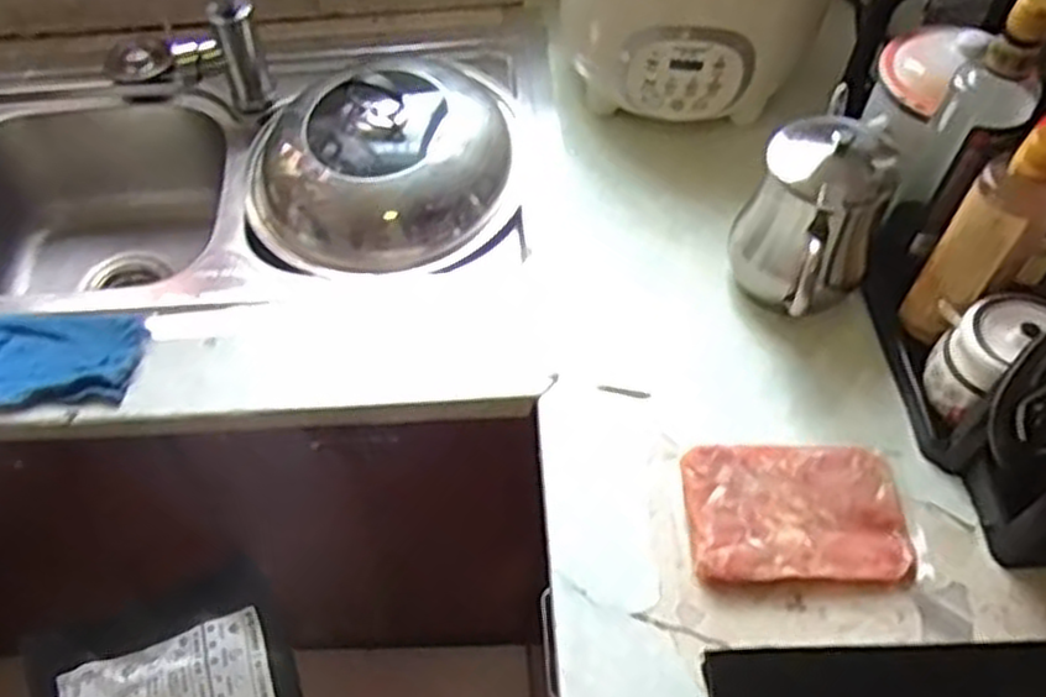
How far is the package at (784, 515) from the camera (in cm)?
70.1
